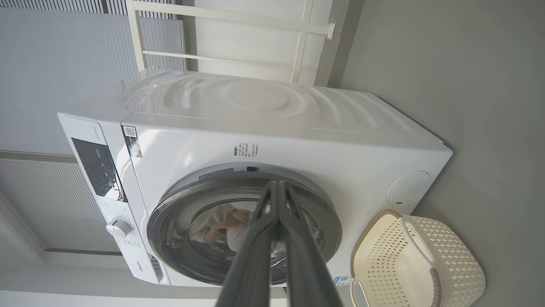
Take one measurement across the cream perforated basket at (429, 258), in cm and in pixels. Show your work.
True span ≈ 28.2 cm
Opposite edges: (351, 258), (474, 258)
Span in pixels = 474 - 351 = 123 px
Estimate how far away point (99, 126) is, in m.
0.349
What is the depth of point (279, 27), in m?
0.927
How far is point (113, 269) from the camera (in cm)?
171.5
